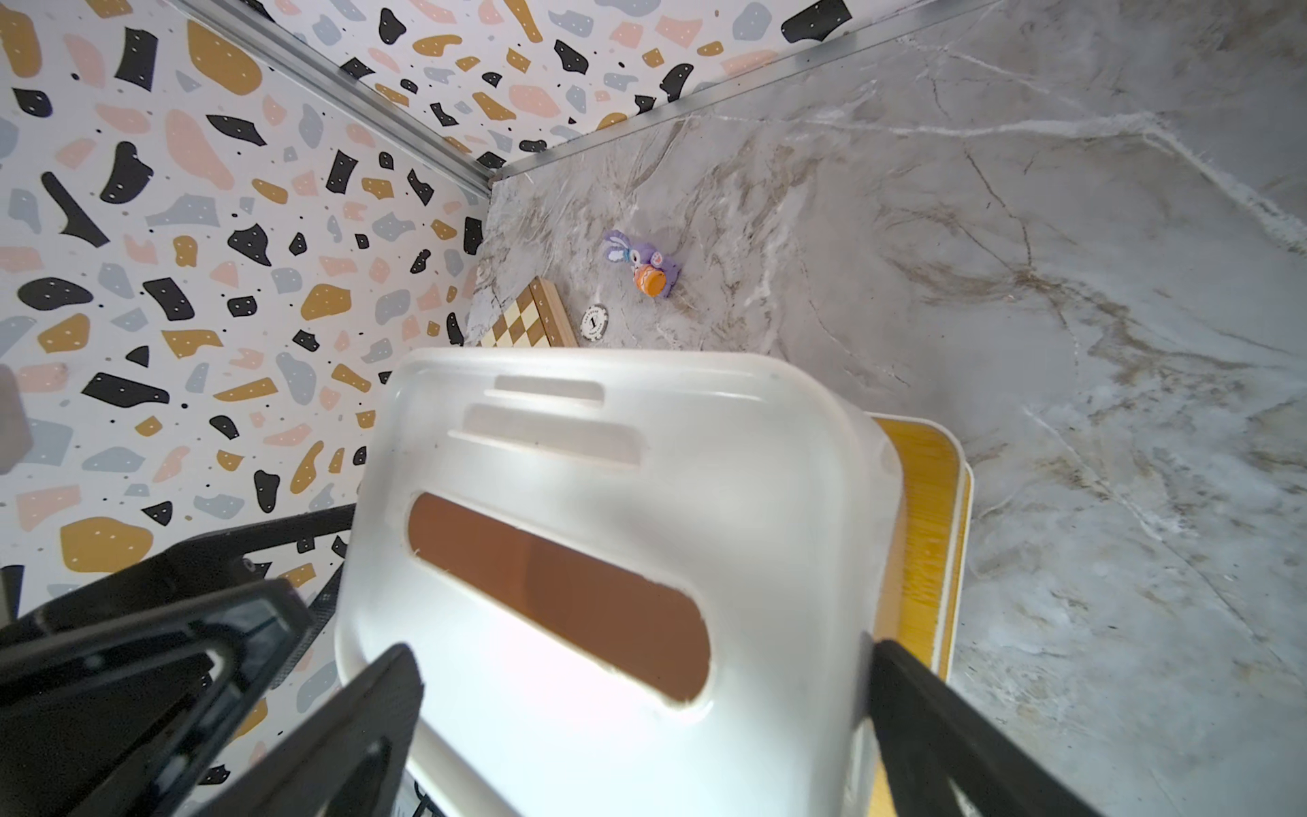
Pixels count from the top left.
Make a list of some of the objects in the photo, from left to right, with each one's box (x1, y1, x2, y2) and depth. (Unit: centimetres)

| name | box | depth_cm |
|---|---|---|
| wooden chessboard | [479, 276, 577, 348] | 53.9 |
| small white clock | [579, 304, 609, 342] | 52.2 |
| purple rabbit figurine | [603, 230, 681, 298] | 44.0 |
| yellow tray | [868, 413, 973, 817] | 14.7 |

